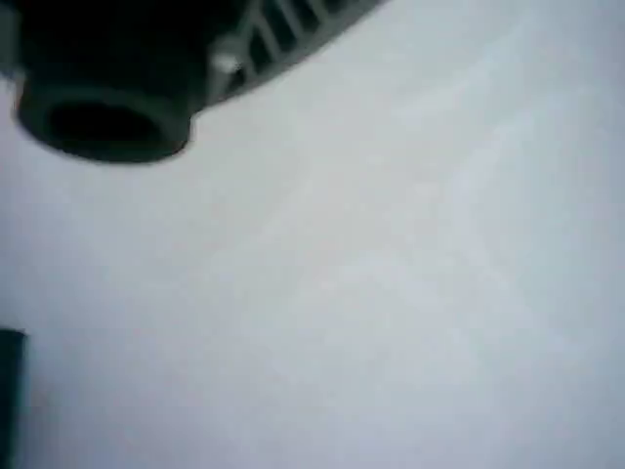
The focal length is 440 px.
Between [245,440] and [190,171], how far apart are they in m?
0.156

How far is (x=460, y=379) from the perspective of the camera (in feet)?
0.841

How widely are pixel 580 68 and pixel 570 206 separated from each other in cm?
7.5

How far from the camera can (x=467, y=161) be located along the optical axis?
0.809 ft

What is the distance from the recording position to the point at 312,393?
0.256 meters

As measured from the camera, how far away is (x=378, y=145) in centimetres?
24.5

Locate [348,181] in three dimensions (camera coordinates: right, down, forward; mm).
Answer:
(23, -26, 246)

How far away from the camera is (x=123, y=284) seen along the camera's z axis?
0.815 ft

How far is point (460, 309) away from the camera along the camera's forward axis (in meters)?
0.253

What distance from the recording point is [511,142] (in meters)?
0.246

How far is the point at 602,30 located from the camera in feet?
0.791

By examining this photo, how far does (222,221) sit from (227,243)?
0.013m

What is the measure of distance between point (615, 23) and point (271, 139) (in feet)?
0.651

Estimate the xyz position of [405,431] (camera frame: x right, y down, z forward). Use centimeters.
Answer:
(5.7, 11.8, 25.9)
